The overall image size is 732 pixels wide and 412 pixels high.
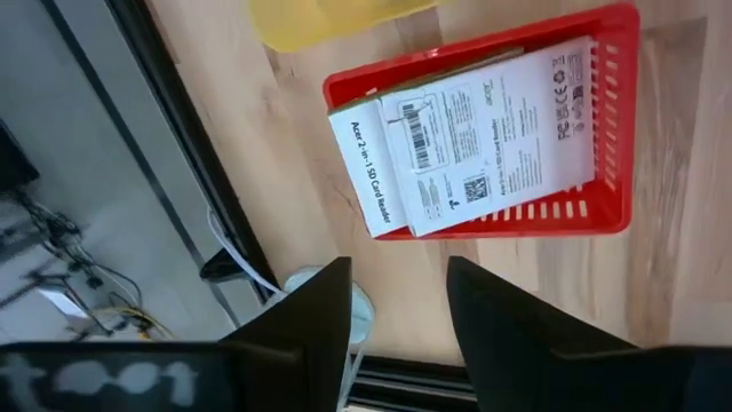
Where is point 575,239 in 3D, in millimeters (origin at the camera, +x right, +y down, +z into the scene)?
(151, 22, 268)

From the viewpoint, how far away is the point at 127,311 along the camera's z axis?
256.1 cm

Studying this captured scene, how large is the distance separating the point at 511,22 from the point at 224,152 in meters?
0.261

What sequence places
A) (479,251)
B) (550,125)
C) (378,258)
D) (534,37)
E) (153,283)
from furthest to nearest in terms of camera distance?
(153,283)
(378,258)
(479,251)
(550,125)
(534,37)

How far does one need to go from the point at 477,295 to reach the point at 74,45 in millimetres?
1996

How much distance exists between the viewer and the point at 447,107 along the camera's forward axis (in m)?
0.193

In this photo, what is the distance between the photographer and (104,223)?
2.114 m

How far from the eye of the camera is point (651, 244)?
250 millimetres

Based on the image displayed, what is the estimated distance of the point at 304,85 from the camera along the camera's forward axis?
0.924ft

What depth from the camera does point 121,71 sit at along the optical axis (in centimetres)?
148.3

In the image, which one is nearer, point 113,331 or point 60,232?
point 60,232

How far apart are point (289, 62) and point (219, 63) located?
2.64 inches

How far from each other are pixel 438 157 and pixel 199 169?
0.244 meters

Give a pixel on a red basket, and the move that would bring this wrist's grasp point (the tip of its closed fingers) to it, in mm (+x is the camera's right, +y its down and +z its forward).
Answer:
(503, 218), offset (73, -14, 118)

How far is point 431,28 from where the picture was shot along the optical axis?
0.230 meters

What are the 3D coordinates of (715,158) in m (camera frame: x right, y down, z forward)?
(0.201, -0.030, 0.212)

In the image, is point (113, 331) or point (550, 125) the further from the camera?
point (113, 331)

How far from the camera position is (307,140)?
307 millimetres
